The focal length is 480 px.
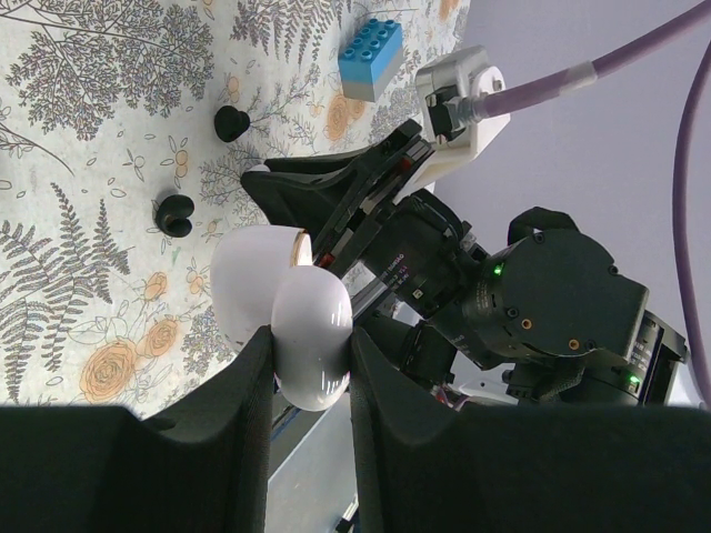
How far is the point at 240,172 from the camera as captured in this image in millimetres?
335

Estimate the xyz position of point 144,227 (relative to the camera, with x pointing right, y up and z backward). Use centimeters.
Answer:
(-12.2, 2.3, -26.8)

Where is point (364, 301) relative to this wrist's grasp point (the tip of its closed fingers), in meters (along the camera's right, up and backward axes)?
(0.024, -0.028, -0.509)

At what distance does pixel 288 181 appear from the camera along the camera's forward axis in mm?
301

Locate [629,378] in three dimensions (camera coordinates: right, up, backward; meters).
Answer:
(0.154, -0.063, -0.279)

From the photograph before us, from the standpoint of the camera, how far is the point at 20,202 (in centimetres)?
19.9

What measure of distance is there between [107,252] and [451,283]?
7.61 inches

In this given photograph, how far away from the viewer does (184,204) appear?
276 millimetres

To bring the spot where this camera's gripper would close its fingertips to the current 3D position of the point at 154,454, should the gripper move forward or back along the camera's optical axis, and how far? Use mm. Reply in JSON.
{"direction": "back", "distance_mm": 106}

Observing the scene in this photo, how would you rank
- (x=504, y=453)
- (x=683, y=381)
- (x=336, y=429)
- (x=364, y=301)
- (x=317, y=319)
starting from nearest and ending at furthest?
(x=504, y=453) < (x=317, y=319) < (x=683, y=381) < (x=364, y=301) < (x=336, y=429)

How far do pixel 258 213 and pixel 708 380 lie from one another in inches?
12.71

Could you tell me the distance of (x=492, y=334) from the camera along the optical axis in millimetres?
241

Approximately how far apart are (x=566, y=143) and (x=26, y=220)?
757 mm

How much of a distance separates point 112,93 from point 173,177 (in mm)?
61

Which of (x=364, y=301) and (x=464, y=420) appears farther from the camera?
(x=364, y=301)

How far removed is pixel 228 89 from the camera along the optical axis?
0.297 meters

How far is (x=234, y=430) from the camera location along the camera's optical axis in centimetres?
7.0

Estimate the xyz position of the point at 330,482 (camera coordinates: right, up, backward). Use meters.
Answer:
(-0.042, -0.352, -0.771)

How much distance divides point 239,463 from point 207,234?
0.268m

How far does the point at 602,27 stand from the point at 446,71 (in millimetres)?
607

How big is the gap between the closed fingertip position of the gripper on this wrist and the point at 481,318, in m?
0.125

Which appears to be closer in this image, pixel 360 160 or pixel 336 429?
pixel 360 160

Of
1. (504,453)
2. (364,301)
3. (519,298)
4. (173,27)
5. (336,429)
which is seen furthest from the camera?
(336,429)

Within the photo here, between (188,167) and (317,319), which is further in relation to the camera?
(188,167)

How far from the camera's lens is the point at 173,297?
30.8cm

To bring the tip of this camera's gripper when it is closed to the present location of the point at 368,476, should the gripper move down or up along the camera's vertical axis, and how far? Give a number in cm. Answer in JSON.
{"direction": "down", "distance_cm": 1.9}

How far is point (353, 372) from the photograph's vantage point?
0.120m
